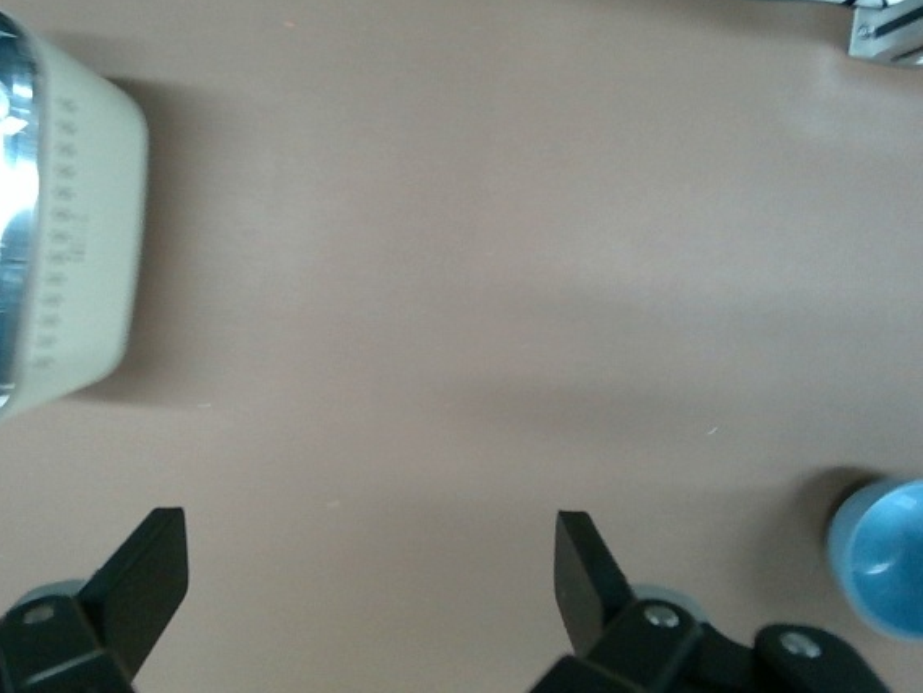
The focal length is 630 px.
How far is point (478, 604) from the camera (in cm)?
55.3
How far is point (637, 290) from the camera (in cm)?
53.9
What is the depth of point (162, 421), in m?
0.532
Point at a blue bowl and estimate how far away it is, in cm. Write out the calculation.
Position in the image: (883, 559)
Endpoints: (874, 481), (874, 627)
Apparent span = 627 − 481 = 146 px
Physical span ≈ 11.9 cm
Distance from the camera = focal length × physical span ÷ apparent span = 630 × 11.9 ÷ 146 = 51.3 cm
